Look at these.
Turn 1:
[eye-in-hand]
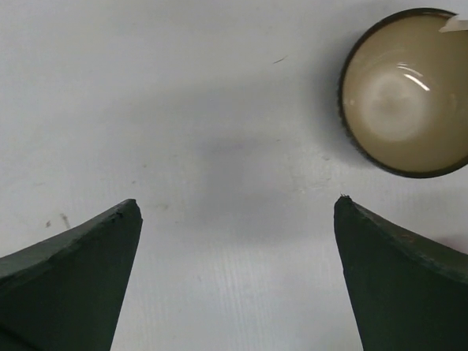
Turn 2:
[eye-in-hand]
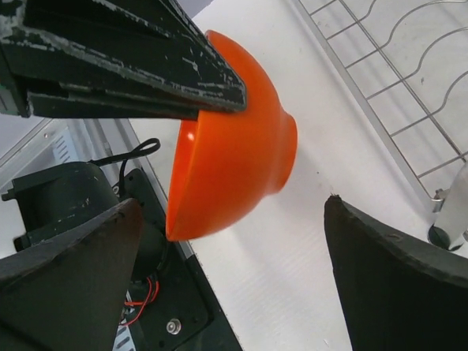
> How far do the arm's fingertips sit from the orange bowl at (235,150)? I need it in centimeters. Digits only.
2.5
